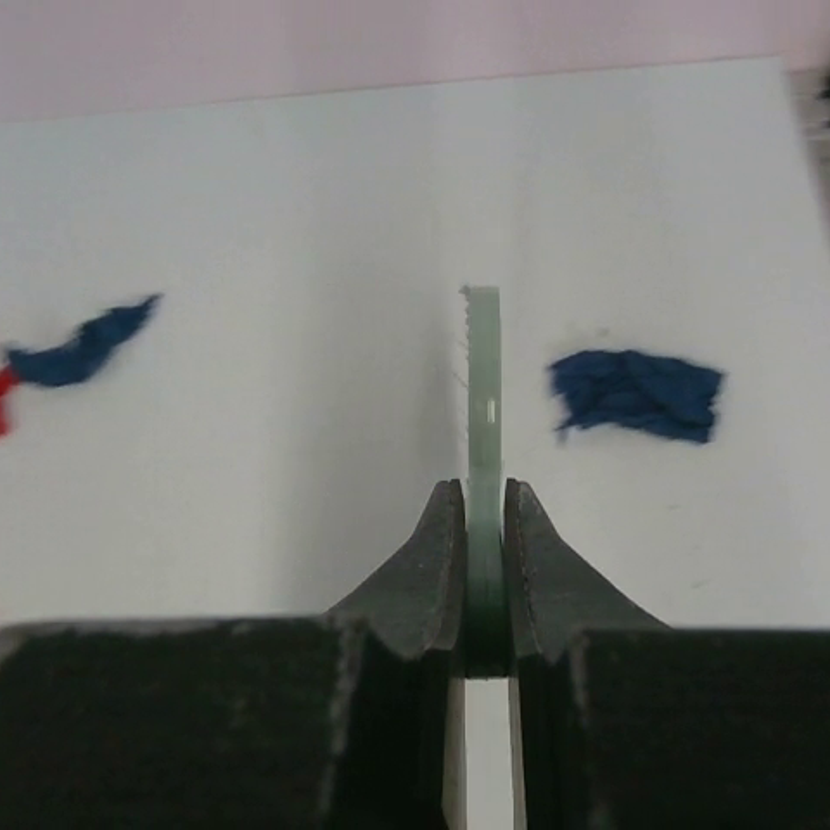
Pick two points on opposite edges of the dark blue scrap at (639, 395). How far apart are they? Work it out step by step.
Physical span ≈ 10.5 cm
Edges: (551, 393), (715, 398)
Apparent span = √((715 - 551)² + (398 - 393)²) = 164 px
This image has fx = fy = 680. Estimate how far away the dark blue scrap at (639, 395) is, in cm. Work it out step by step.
Depth = focal length × physical span / apparent span = 680 × 10.5 / 164 = 43.5 cm
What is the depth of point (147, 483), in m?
0.442
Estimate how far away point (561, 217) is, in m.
0.495
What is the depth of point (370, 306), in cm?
47.8
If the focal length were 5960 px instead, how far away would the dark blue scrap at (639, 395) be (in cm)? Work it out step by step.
Depth = focal length × physical span / apparent span = 5960 × 10.5 / 164 = 381.6 cm
